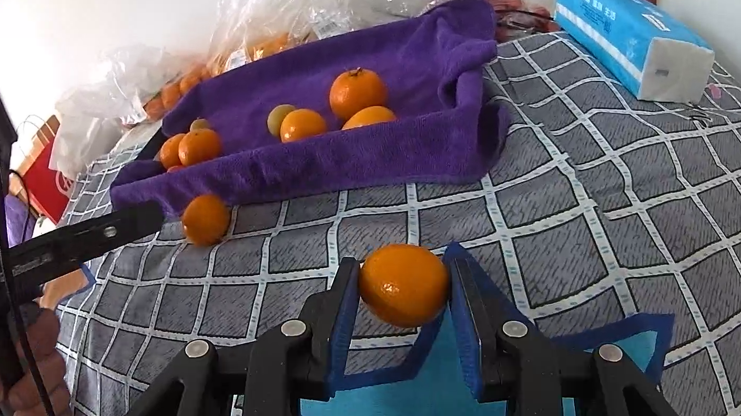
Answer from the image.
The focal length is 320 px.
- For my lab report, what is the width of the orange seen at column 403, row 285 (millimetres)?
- 31 mm
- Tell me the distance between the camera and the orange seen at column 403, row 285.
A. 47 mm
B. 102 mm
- B. 102 mm
